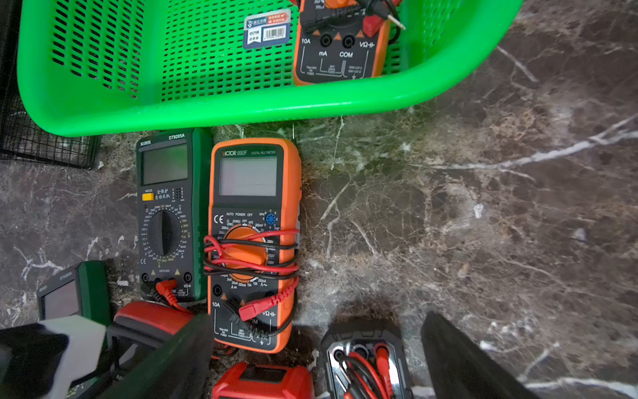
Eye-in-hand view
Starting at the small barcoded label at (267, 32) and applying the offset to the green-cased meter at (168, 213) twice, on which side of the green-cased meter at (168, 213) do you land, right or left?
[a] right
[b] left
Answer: [b] left
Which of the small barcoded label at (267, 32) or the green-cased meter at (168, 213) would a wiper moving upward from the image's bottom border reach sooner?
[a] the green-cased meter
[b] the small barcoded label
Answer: [a] the green-cased meter
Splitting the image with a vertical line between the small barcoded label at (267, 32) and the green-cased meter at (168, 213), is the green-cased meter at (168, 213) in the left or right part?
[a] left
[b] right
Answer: [a] left
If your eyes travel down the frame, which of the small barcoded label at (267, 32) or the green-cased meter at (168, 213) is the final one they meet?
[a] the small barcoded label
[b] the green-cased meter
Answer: [b] the green-cased meter
